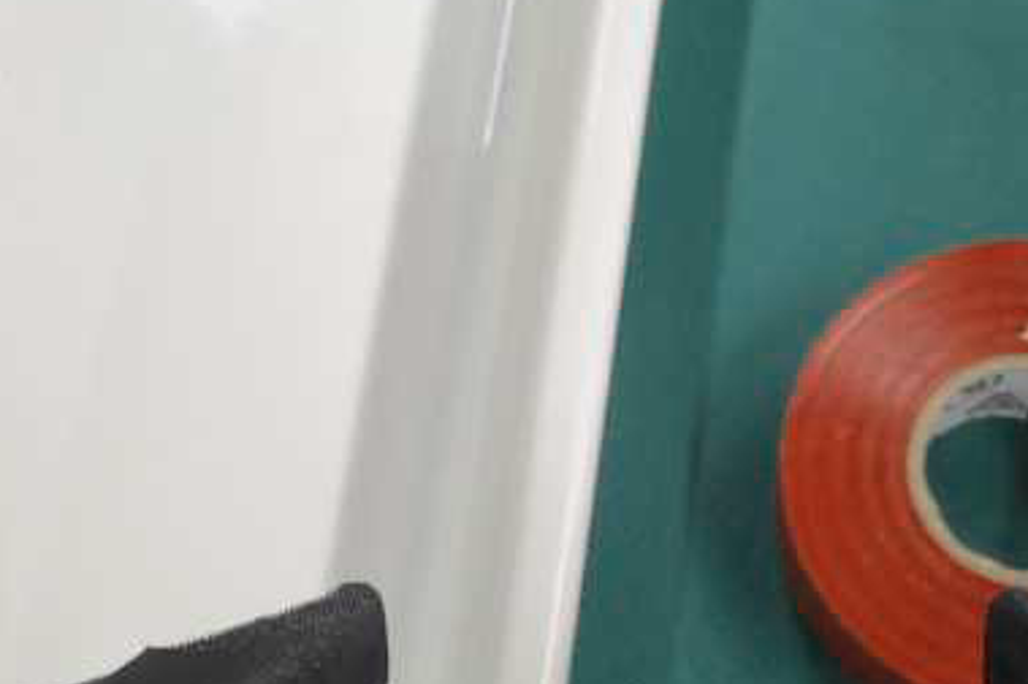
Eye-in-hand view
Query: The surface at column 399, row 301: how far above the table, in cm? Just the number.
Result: 0.0
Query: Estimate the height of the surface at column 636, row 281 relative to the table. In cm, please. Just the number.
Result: 0.0
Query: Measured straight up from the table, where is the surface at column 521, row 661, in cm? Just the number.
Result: 4.1
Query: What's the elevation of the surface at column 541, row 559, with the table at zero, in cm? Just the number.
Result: 4.2
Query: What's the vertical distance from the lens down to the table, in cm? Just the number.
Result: 25.2
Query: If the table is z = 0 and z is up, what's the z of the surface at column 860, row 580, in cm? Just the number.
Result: 1.8
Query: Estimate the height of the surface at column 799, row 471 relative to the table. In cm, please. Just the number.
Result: 1.8
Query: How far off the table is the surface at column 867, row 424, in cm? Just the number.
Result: 1.8
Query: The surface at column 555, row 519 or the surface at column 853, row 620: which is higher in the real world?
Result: surface at column 555, row 519
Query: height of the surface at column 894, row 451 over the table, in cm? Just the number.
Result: 1.8
